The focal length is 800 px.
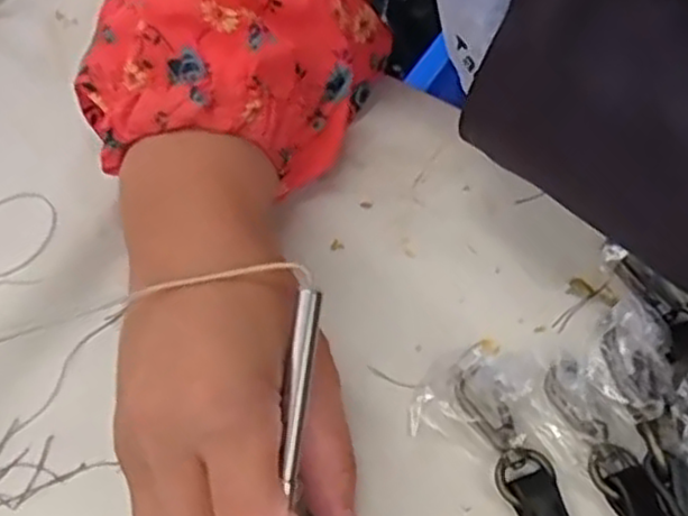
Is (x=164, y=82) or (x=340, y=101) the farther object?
(x=340, y=101)

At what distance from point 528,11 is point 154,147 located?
0.141 m

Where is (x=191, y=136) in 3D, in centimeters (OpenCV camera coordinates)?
(-5.4, -4.3, 30.0)

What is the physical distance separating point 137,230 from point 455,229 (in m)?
0.132

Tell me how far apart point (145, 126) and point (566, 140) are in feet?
0.499

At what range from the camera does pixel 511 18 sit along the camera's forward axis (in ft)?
0.870

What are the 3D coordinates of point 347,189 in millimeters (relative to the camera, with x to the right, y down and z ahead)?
(2, -30, 364)

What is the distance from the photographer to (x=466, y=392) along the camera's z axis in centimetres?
30.3

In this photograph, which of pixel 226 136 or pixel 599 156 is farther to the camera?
pixel 226 136

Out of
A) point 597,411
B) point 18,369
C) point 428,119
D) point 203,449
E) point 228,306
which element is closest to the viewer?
point 203,449

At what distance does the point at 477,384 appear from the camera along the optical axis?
30.0 cm

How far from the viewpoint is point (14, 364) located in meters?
0.332

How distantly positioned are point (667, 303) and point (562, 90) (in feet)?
0.339

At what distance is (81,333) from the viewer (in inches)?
13.38

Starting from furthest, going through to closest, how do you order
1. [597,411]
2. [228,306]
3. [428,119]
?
1. [428,119]
2. [597,411]
3. [228,306]

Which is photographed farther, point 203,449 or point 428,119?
point 428,119

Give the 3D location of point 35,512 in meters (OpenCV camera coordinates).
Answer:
(-0.119, 0.099, 0.309)

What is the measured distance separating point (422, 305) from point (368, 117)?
97 millimetres

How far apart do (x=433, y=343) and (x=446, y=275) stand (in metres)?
0.031

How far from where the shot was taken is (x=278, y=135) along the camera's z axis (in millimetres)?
320

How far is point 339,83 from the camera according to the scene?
34.2cm

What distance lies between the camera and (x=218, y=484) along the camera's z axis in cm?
23.2

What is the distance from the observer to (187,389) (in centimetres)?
24.3
